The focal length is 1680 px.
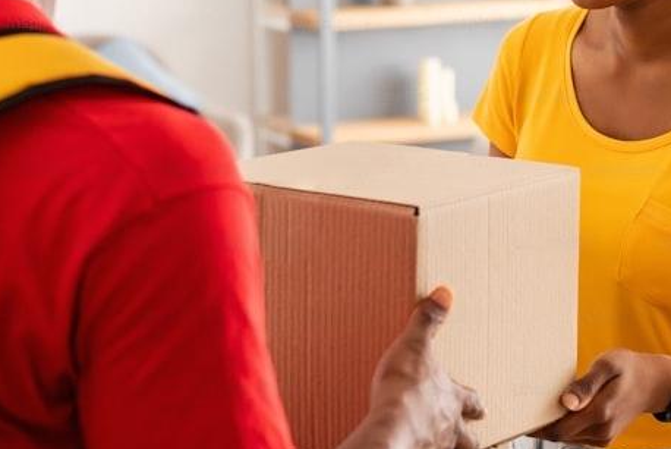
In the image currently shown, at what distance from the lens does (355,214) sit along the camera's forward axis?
3.81ft

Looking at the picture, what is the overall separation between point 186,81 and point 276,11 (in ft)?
1.20

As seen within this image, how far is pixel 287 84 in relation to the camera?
17.3ft

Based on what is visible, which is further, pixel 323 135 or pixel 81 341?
pixel 323 135

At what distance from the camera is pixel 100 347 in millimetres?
810

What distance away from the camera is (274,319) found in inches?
49.2

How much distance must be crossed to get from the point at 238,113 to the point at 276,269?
4134mm

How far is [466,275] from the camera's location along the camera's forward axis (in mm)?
1180

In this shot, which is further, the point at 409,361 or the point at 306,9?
the point at 306,9

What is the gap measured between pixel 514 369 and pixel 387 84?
4.16 m

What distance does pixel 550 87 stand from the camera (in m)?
1.64

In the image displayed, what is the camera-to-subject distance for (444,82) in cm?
517

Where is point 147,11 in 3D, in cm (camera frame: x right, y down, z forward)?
(-59, -67, 521)

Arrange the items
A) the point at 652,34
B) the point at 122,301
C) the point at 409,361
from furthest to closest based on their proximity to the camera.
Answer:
the point at 652,34
the point at 409,361
the point at 122,301

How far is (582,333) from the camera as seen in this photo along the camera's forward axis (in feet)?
5.03

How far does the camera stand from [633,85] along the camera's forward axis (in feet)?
5.18

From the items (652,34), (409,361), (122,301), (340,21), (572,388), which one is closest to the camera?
(122,301)

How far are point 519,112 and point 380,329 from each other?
1.94 feet

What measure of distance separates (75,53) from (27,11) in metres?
0.09

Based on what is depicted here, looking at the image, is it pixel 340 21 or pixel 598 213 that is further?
pixel 340 21

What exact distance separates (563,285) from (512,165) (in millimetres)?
99

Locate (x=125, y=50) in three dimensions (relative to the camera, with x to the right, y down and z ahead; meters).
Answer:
(-0.61, -0.50, 4.82)

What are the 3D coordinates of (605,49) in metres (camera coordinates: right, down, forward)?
(0.26, -0.17, 1.62)
